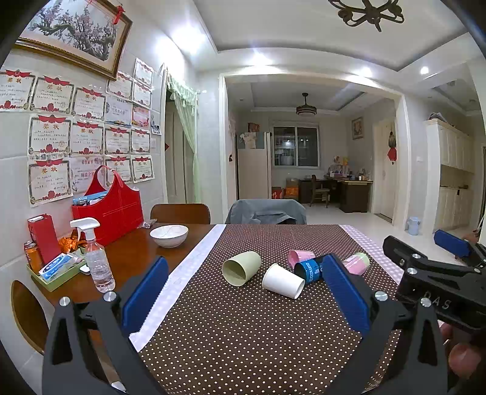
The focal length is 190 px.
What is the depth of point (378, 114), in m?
2.889
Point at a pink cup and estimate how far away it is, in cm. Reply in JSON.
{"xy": [296, 255], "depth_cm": 51.3}
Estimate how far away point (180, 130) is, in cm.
233.7
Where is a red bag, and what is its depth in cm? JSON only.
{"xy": [118, 214], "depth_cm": 78.4}
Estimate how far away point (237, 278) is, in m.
0.486
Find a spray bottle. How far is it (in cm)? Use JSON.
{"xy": [95, 254], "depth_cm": 37.3}
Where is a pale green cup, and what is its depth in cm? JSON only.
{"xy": [250, 263], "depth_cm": 47.5}
